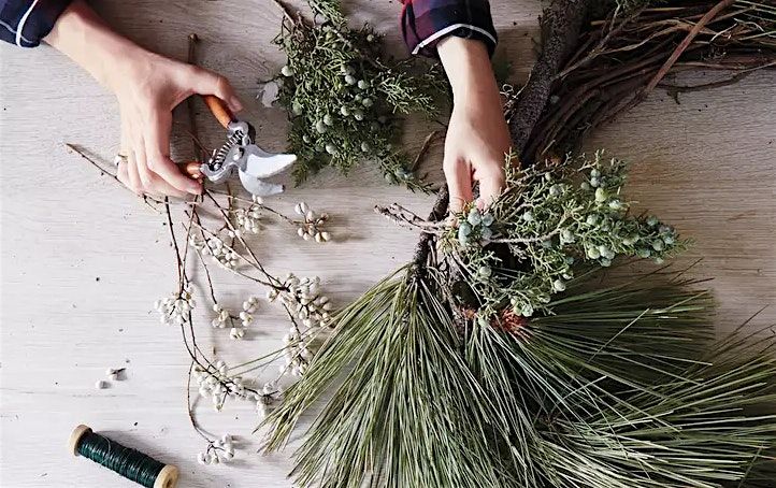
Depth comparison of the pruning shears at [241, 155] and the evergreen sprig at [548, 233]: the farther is the pruning shears.
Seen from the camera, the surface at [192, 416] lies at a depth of 1.40 meters.
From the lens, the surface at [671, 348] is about 1.27 meters away.
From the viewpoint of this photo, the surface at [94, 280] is 1.42 meters away.
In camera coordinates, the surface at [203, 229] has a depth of 1.39 meters.
